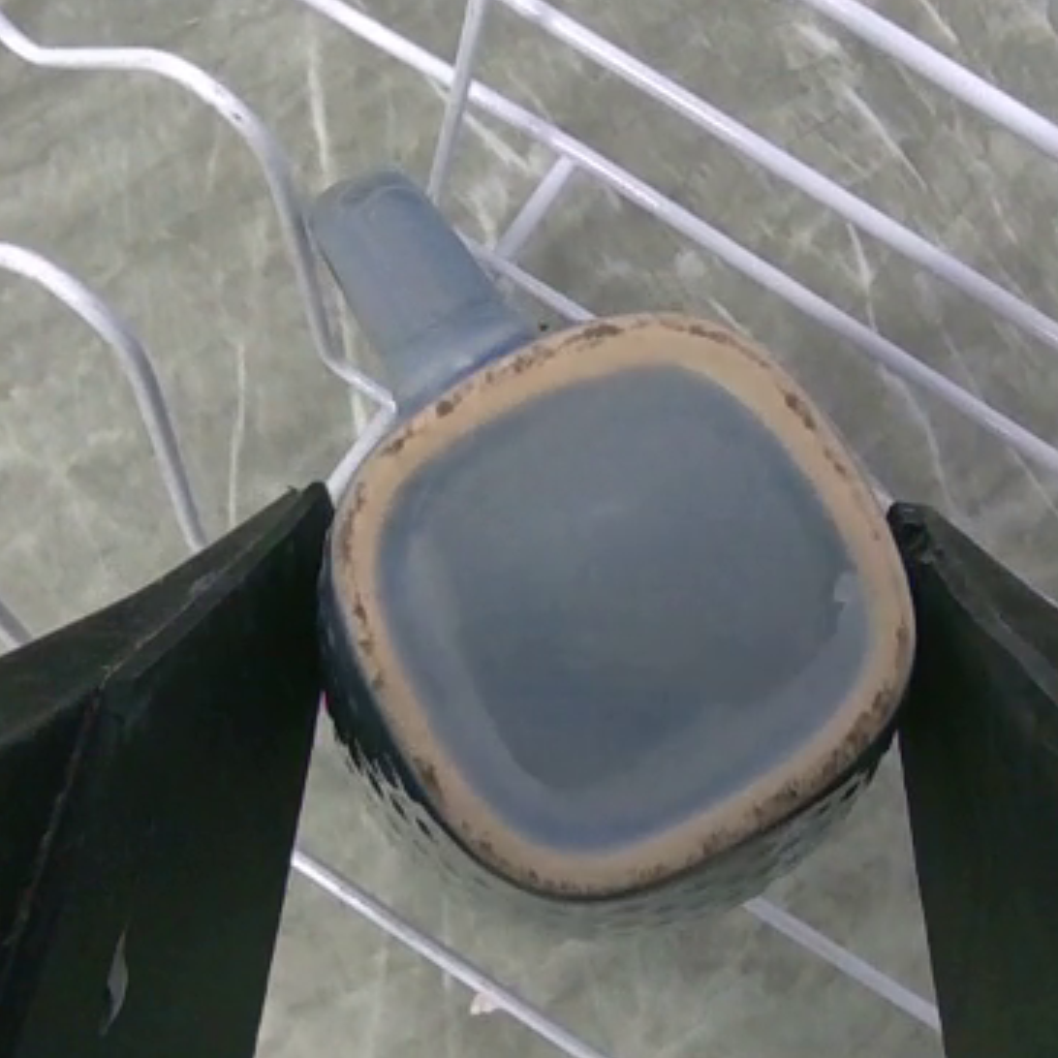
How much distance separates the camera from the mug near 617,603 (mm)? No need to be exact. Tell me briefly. The mug near 617,603 is at a depth of 111 millimeters.
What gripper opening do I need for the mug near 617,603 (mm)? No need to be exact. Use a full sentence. The real width of the mug near 617,603 is roughly 51 millimeters.
